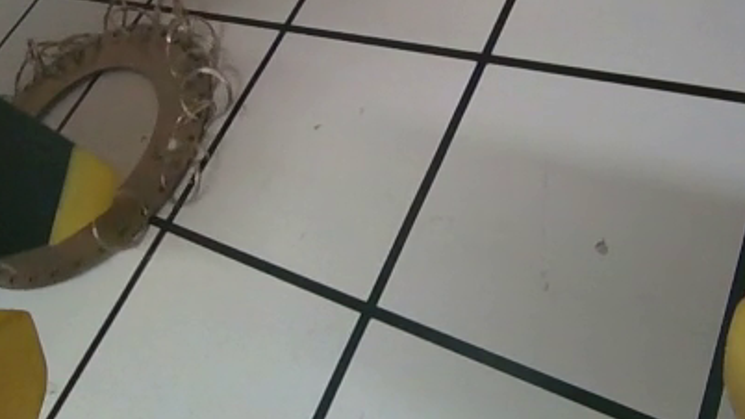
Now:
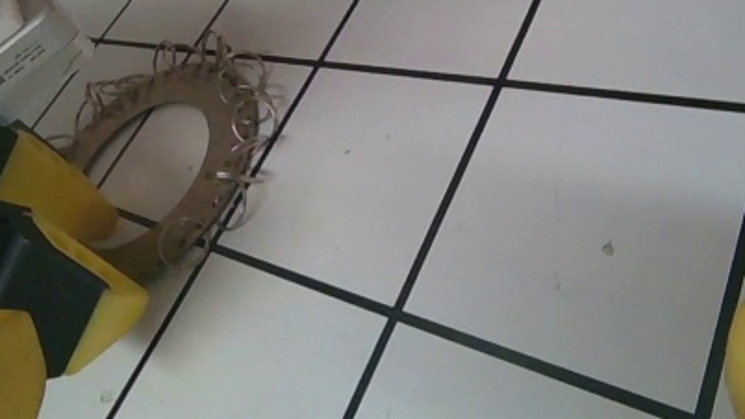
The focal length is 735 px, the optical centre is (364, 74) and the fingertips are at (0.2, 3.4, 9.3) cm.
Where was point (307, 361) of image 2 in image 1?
[272, 358]
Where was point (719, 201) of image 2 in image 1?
[724, 199]
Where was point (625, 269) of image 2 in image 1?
[620, 271]
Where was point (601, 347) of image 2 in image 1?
[594, 356]
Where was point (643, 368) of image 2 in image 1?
[641, 379]
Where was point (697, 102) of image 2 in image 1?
[701, 90]
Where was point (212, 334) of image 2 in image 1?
[166, 323]
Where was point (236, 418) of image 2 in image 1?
[193, 417]
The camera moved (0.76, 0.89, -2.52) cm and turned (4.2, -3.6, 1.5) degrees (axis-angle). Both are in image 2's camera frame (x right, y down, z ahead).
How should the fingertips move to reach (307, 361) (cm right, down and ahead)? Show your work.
In image 1: (272, 358)
Lens distortion: small
With the camera's turn undone = (272, 358) rotated by (-4.2, 3.6, -1.5) degrees = (325, 422)
Parallax in y = 422 - 361 = 61 px
Pixels from centre = 422 - 74 = 348 px
Depth = (focal length * move down - pixels from centre * move ahead) / parallax = (735 * 0.89 - 348 * (-2.52)) / 61 = (654.15 - (-876.96)) / 61 = 1531.11 / 61 = 25.1 cm
Right of the camera = (x - centre x) * depth / focal length = (307 - 364) * 25.1 / 735 = -1.9 cm
Down from the camera = (y - centre y) * depth / focal length = (361 - 74) * 25.1 / 735 = 9.8 cm
From the fingertips = (right, down, depth) - fingertips = (-1.9, 9.8, 25.1) - (0.2, 3.4, 9.3) = (-2.1, 6.4, 15.8) cm
Between the fingers? no
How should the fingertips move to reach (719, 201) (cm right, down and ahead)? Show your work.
In image 1: (724, 199)
Lens distortion: small
With the camera's turn undone = (724, 199) rotated by (-4.2, 3.6, -1.5) degrees = (793, 250)
Parallax in x = 793 - 719 = 74 px
Pixels from centre = 793 - 364 = 429 px
Depth = (focal length * move right - pixels from centre * move ahead) / parallax = (735 * 0.76 - 429 * (-2.52)) / 74 = (558.6 - (-1081.08)) / 74 = 1639.68 / 74 = 22.2 cm
Right of the camera = (x - centre x) * depth / focal length = (719 - 364) * 22.2 / 735 = 10.7 cm
Down from the camera = (y - centre y) * depth / focal length = (201 - 74) * 22.2 / 735 = 3.8 cm
From the fingertips = (right, down, depth) - fingertips = (10.7, 3.8, 22.2) - (0.2, 3.4, 9.3) = (10.5, 0.4, 12.9) cm
Between the fingers? no
